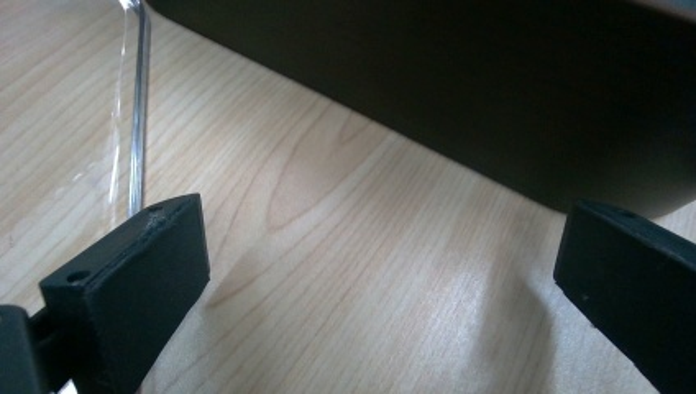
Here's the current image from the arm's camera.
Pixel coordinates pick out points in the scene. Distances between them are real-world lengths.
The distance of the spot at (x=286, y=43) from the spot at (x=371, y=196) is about 61 mm.
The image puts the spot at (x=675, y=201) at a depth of 92 mm.
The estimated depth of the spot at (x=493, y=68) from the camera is 86 mm.
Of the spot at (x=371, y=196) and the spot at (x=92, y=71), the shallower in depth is the spot at (x=371, y=196).
